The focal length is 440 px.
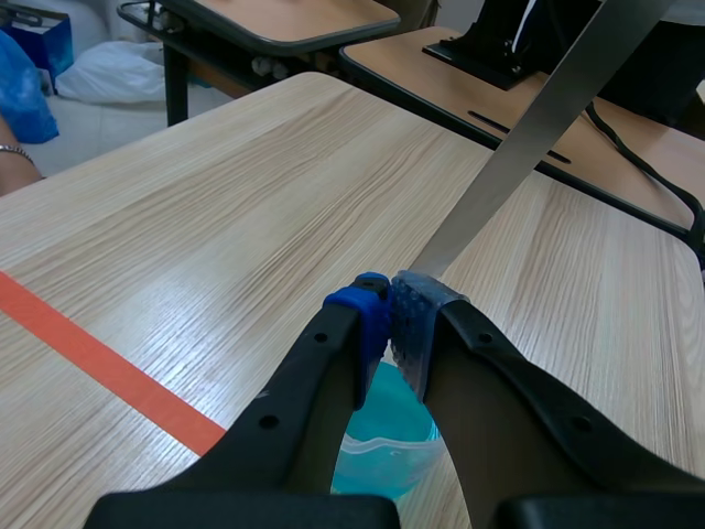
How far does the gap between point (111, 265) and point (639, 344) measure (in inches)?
18.48

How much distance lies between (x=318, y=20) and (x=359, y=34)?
8.8cm

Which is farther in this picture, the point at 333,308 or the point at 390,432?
the point at 390,432

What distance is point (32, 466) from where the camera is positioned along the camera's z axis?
0.748 feet

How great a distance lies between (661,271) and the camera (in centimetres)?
50.8

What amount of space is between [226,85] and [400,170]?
935mm

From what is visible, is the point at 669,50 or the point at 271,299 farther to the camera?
the point at 669,50

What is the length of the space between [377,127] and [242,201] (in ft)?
0.862

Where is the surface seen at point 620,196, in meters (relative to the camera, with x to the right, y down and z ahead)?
(0.381, -0.110, 0.616)

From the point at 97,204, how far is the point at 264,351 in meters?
0.206

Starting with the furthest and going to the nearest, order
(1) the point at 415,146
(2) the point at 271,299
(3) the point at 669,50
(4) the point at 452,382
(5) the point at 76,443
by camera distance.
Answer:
(3) the point at 669,50 > (1) the point at 415,146 > (2) the point at 271,299 > (5) the point at 76,443 > (4) the point at 452,382

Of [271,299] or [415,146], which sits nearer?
[271,299]

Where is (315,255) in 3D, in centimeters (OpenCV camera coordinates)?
(-3.6, -1.6, 39.0)

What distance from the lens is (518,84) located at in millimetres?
871

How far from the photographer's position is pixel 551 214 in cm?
54.0

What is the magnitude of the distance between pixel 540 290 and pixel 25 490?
1.380 ft

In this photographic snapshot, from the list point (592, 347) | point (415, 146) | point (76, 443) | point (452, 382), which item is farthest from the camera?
point (415, 146)

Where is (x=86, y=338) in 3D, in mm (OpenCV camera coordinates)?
(-178, 43, 284)

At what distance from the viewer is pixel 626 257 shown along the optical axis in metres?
0.511

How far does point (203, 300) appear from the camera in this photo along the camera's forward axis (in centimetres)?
32.7

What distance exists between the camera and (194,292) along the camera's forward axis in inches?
12.99

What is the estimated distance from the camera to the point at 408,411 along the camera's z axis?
26.0 centimetres

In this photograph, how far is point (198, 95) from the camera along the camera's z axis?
1.874m
